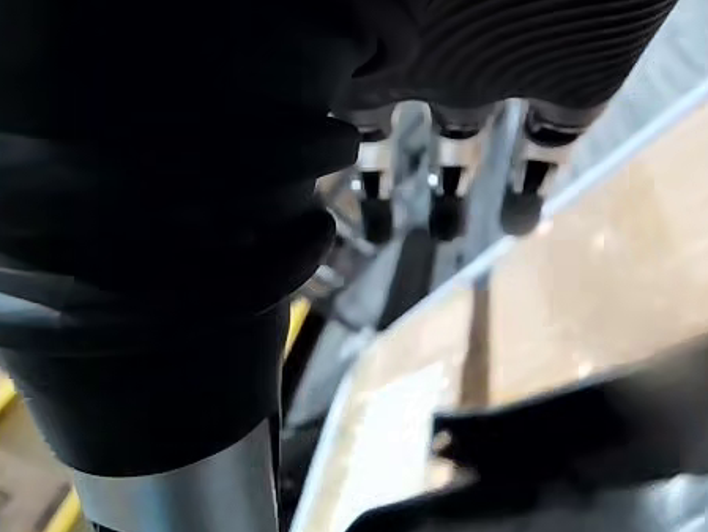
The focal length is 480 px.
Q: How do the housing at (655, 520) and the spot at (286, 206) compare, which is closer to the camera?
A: the spot at (286, 206)
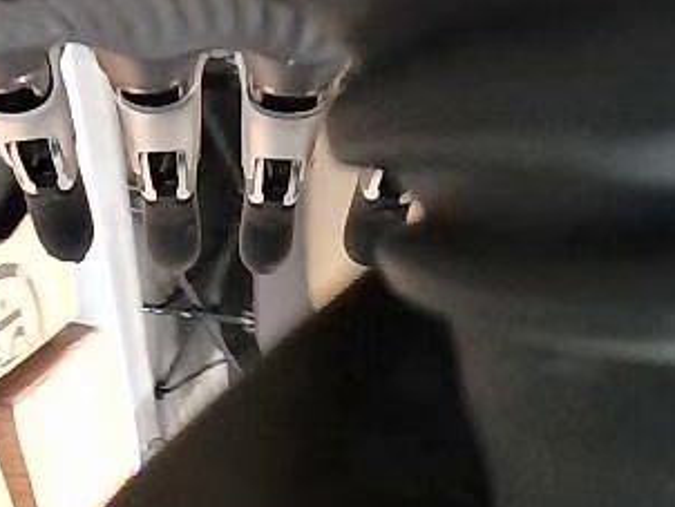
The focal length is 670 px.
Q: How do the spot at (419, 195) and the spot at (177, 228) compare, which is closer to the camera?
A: the spot at (419, 195)
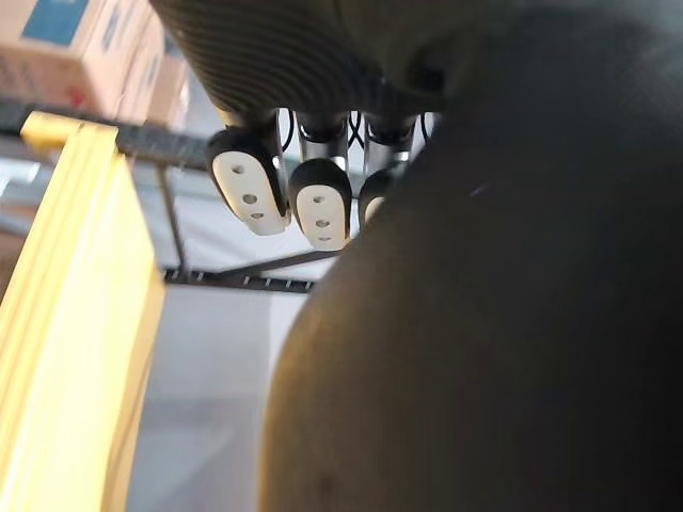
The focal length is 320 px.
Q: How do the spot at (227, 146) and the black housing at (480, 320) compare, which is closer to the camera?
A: the black housing at (480, 320)
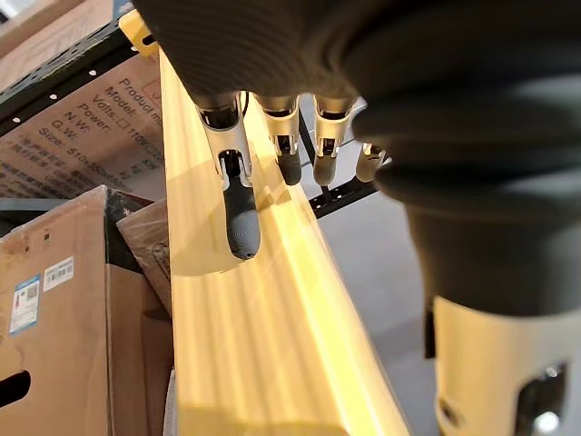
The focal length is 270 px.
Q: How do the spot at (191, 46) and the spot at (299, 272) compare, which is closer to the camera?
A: the spot at (191, 46)
